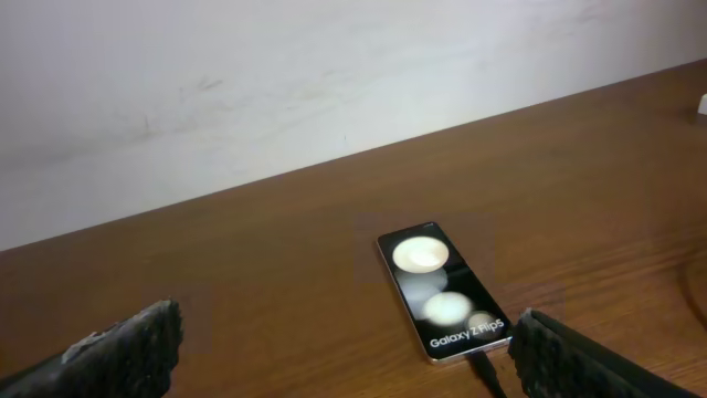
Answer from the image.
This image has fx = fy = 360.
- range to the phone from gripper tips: 0.222 m
